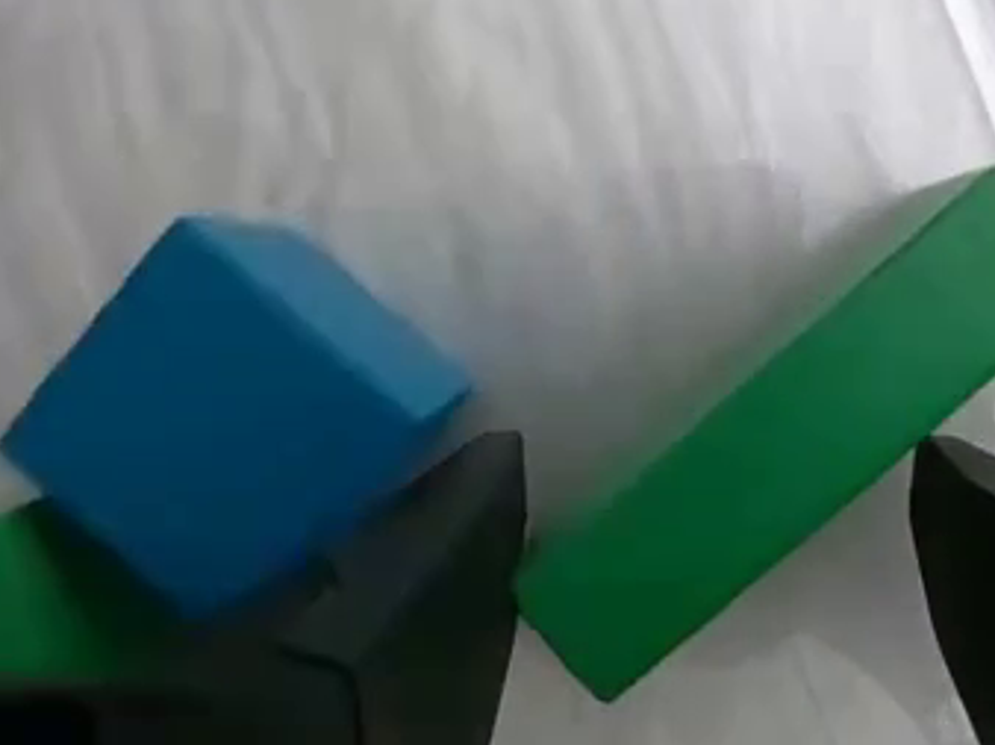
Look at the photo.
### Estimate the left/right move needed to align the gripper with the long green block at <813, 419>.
right 0.7 cm

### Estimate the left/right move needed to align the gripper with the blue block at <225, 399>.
left 4.9 cm

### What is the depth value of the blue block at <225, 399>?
~9.0 cm

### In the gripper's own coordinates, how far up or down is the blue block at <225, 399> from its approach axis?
up 1.7 cm

